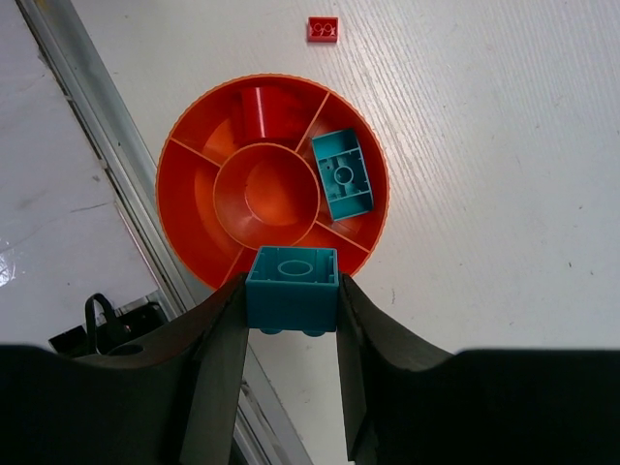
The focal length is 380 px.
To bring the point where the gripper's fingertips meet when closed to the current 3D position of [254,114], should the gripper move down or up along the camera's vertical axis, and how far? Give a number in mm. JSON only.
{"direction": "up", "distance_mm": 95}

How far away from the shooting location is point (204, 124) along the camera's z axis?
0.883ft

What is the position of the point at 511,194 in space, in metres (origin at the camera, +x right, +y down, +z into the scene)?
(0.176, -0.038, 0.330)

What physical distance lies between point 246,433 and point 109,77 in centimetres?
36.0

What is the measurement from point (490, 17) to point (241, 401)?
415 mm

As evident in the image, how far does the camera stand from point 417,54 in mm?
312

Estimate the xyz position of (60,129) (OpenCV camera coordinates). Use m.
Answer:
(-0.215, -0.094, 0.323)

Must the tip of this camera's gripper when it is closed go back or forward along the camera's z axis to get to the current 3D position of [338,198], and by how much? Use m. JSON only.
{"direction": "forward", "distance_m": 0.114}

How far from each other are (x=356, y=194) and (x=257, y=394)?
239mm

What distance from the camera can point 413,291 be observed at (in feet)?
1.139

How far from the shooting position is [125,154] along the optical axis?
13.12 inches

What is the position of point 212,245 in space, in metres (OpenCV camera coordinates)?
(-0.076, 0.006, 0.296)

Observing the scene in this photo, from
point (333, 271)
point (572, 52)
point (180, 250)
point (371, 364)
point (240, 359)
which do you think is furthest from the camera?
point (572, 52)

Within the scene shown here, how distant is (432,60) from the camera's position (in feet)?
1.026

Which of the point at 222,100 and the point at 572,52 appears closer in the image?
the point at 222,100

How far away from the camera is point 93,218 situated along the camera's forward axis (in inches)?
13.26

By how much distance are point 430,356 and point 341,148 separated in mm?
212

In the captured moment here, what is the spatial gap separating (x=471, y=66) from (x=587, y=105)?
10.4cm

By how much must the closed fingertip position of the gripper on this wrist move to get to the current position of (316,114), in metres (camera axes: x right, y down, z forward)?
(0.010, -0.092, 0.084)

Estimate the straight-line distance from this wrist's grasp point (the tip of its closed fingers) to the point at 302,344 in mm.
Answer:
225

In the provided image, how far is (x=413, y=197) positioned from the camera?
333 millimetres

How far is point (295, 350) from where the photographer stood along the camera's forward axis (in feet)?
1.180

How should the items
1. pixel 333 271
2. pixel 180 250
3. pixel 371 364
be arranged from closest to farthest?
pixel 371 364 < pixel 333 271 < pixel 180 250

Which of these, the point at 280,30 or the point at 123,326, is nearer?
the point at 280,30

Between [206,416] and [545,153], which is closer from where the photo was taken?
[206,416]

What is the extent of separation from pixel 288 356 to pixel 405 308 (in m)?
0.119

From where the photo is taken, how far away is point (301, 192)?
0.303 meters
